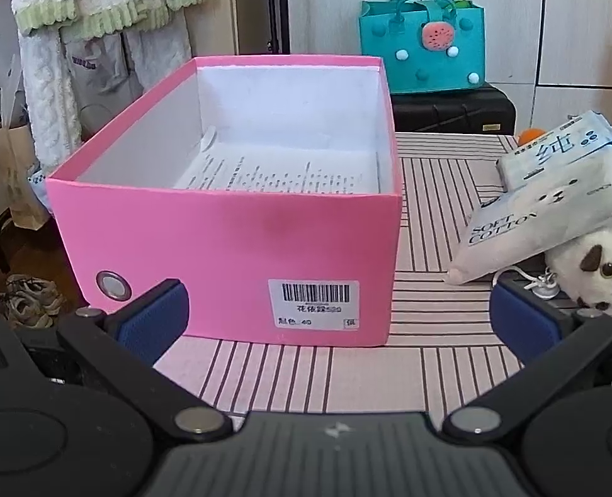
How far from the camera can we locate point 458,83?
3.304ft

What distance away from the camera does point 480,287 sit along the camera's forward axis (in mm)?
323

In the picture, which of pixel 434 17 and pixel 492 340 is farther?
pixel 434 17

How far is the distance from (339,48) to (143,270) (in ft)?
3.402

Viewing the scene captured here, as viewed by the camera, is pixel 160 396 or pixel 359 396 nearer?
pixel 160 396

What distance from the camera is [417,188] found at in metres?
0.445

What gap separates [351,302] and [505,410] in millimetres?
196

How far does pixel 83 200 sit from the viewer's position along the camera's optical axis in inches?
9.56

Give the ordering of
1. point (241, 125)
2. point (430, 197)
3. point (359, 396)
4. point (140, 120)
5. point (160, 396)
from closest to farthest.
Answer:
1. point (160, 396)
2. point (359, 396)
3. point (140, 120)
4. point (430, 197)
5. point (241, 125)

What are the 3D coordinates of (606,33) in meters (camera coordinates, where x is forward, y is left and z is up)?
(1.037, -0.861, 0.587)

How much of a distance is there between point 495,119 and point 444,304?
84.7cm

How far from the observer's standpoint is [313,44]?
1.137m

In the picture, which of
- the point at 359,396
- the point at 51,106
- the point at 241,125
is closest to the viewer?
the point at 359,396

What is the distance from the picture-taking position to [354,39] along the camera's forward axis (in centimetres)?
112.1

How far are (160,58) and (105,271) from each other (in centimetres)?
109.3

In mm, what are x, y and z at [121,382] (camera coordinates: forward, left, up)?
(74, 31, -24)

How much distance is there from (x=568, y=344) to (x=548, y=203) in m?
0.242

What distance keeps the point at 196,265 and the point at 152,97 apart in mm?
199

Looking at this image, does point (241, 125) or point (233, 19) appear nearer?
point (241, 125)

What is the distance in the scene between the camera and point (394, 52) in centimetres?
96.8

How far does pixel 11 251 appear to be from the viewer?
1.401 metres

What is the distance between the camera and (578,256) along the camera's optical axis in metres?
0.261

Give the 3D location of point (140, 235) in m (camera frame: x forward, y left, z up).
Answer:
(0.250, 0.091, 0.005)
